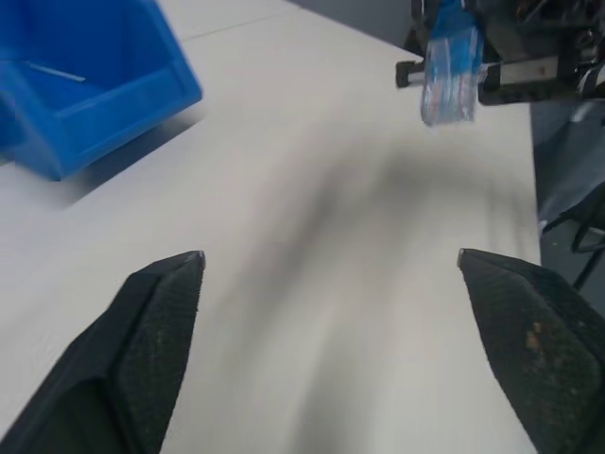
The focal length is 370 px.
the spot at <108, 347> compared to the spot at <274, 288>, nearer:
The spot at <108, 347>.
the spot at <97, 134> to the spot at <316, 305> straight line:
14 cm.
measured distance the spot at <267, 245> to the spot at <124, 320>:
15 cm.
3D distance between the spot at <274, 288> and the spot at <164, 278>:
12 cm.
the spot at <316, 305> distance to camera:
19 cm.
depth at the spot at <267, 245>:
21 cm.
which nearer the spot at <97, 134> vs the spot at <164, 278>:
The spot at <164, 278>.
